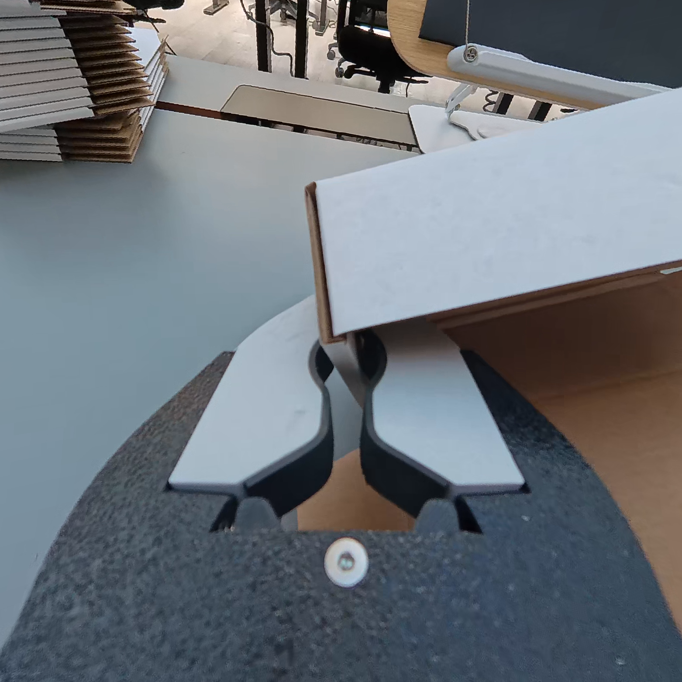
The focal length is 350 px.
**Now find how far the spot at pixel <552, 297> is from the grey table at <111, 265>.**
About 26.6 cm, straight-line.

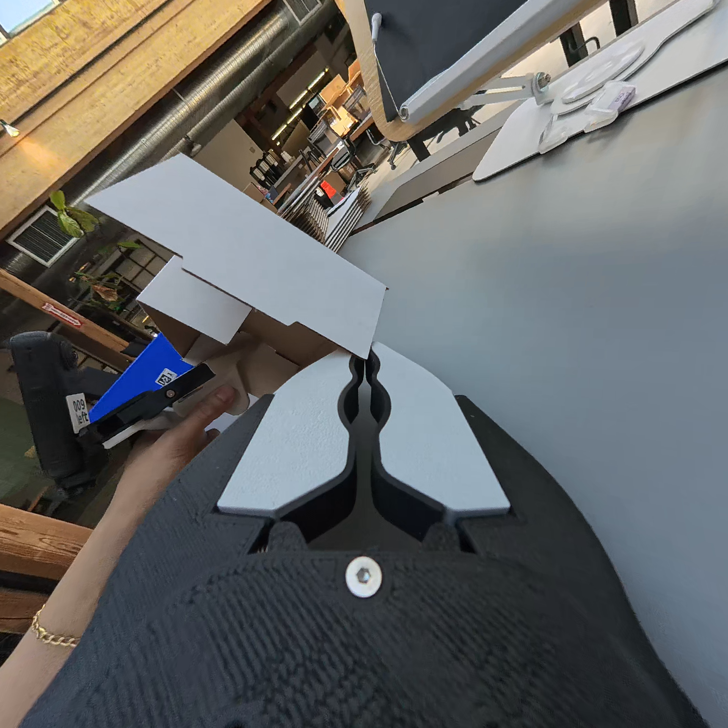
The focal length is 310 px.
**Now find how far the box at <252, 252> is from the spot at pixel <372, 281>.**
About 5.2 cm, straight-line.

